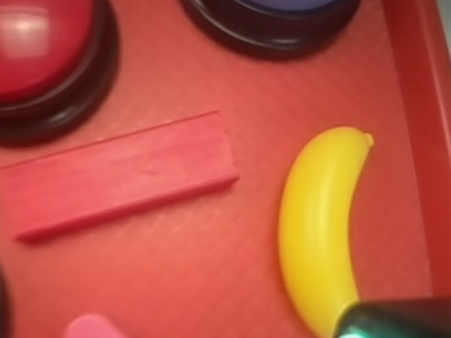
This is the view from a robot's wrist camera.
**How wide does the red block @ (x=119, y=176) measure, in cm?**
3 cm

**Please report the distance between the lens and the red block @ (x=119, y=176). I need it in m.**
0.17 m

